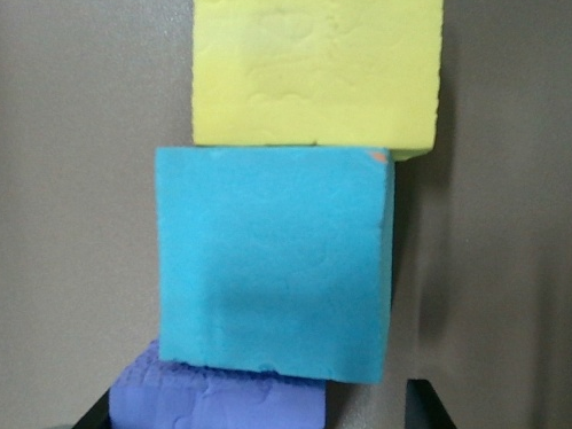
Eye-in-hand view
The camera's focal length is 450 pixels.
Tell me the distance from the camera to the spot at pixel (153, 399).
120 mm
Tell me the distance from the camera to the spot at pixel (222, 47).
114 mm
which is nearer, the spot at pixel (530, 368) or the spot at pixel (281, 32)
the spot at pixel (281, 32)
how far apart the spot at pixel (281, 32) and the spot at pixel (153, 399)
102 mm
Is the spot at pixel (490, 348) less than 300 mm from the camera?
yes
